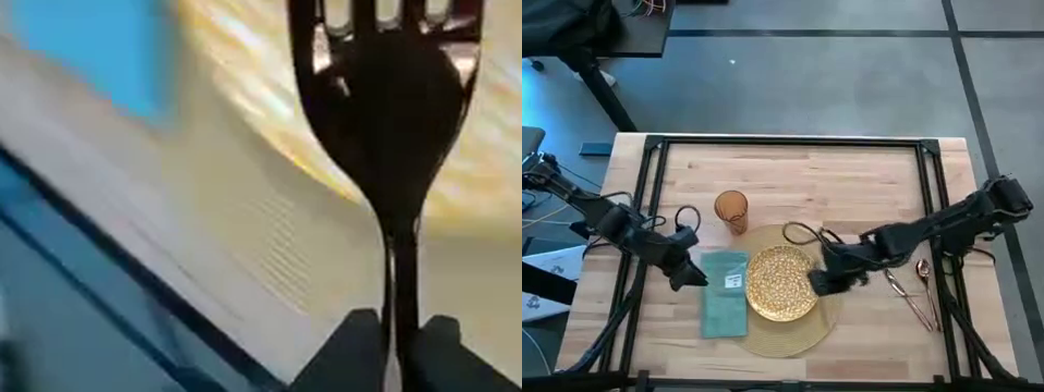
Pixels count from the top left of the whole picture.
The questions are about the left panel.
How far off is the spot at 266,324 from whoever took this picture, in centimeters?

Close to 34.4 centimeters.

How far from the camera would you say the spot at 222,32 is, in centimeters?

Maybe 26.8 centimeters.

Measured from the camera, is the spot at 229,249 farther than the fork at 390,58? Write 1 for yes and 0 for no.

1

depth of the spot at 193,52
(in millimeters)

It's 303 millimeters away.

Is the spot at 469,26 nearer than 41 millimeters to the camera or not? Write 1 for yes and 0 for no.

0

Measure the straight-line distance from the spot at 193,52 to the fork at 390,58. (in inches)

It's about 8.7 inches.

